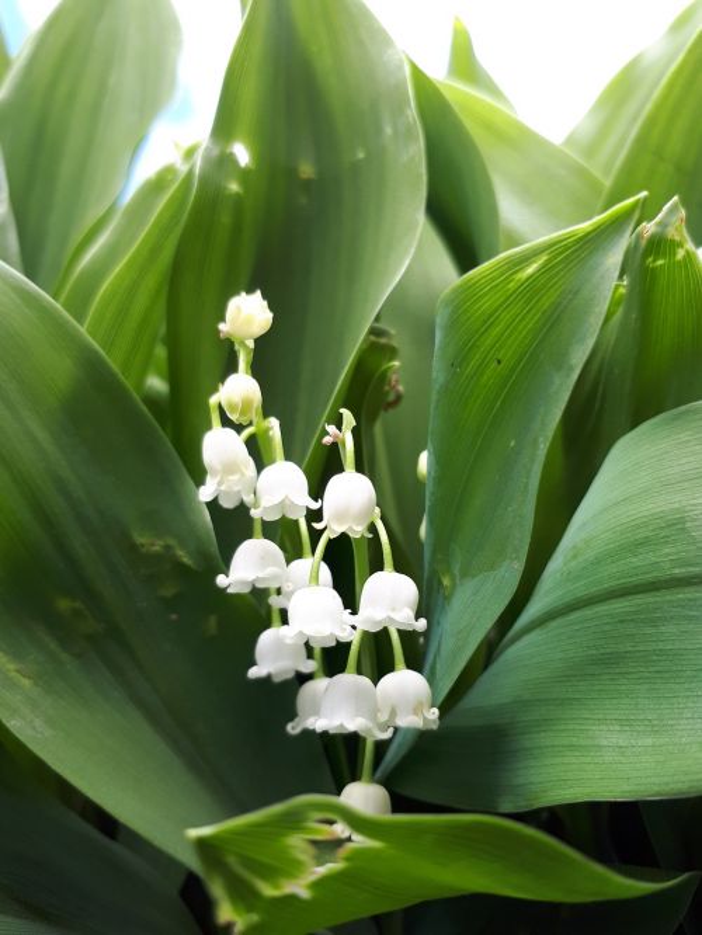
<question>How far away from the viewer does the cluster of white flowers sit?</question>
<answer>Roughly 7.6 in.</answer>
<question>Find the distance between the flower stem near (x=385, y=544) and the camera.</question>
<answer>Roughly 7.4 in.</answer>
<question>What distance separates the drooping flower bell near (x=226, y=469) from the broad green leaf near (x=503, y=419)?</question>
<answer>Roughly 1.3 in.</answer>
